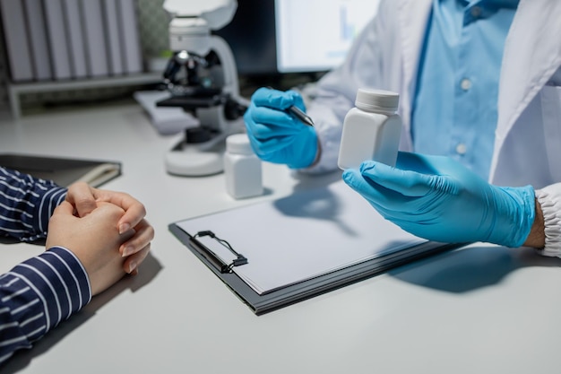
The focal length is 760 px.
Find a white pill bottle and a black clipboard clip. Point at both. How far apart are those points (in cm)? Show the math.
White pill bottle: pixel (371, 129), depth ≈ 74.8 cm
Black clipboard clip: pixel (213, 256), depth ≈ 80.1 cm
Offset across the image ≈ 20.5 cm
Depth offset = 80.1 - 74.8 = 5.3 cm
Distance = √(offset across the image² + depth offset²) = √(20.5² + 5.3²) = 21.2 cm
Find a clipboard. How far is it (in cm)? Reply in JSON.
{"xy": [281, 238], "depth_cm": 83.3}
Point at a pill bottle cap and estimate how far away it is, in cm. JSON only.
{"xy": [377, 100], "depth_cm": 73.8}
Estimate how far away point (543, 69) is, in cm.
89.5
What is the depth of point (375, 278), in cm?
77.6
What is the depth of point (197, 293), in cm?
75.4
